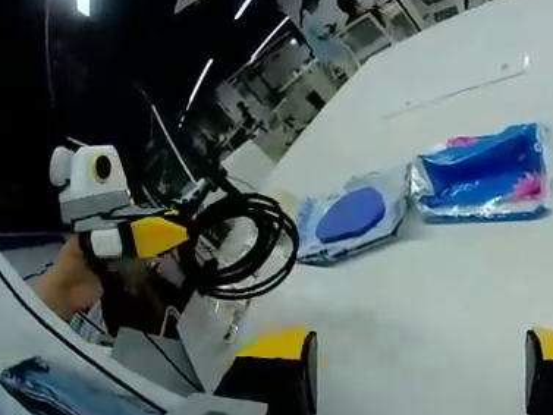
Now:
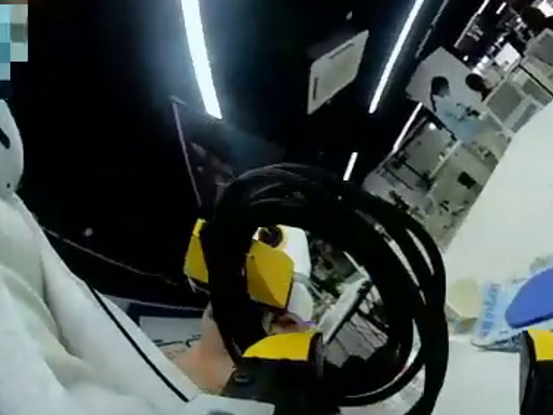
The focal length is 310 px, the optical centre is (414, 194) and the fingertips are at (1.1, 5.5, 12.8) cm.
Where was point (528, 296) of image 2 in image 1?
[339, 213]
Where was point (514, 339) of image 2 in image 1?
[322, 254]
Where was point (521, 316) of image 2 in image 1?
[331, 231]
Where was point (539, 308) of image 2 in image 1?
[347, 225]
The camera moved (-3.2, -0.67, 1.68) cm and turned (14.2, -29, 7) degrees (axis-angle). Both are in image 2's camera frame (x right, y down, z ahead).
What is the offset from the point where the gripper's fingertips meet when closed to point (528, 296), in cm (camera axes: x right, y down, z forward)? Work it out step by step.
In image 1: (339, 213)
Lens distortion: too large to triangulate
Estimated depth ≈ 35.2 cm
Right of the camera ≈ 14.2 cm
Down from the camera ≈ 12.8 cm
From the fingertips = (right, down, depth) − fingertips = (14.2, 12.8, 35.2) − (1.1, 5.5, 12.8) = (13.1, 7.3, 22.4) cm
Is that point where the fingertips would close? no
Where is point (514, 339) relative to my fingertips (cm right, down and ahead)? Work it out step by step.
In image 1: (322, 254)
Lens distortion: too large to triangulate
Estimated depth ≈ 31.9 cm
Right of the camera ≈ 11.6 cm
Down from the camera ≈ 16.9 cm
From the fingertips = (right, down, depth) − fingertips = (11.6, 16.9, 31.9) − (1.1, 5.5, 12.8) = (10.5, 11.4, 19.1) cm
Is that point where the fingertips would close? no
